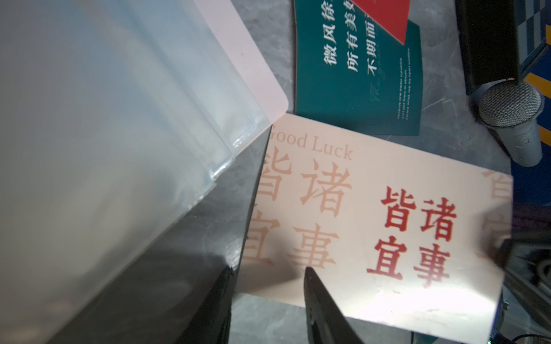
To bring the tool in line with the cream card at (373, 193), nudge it right.
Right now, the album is 10 cm from the gripper tips.
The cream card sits 11 cm from the camera.
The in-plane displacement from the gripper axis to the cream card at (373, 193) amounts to 6 cm right and 3 cm up.
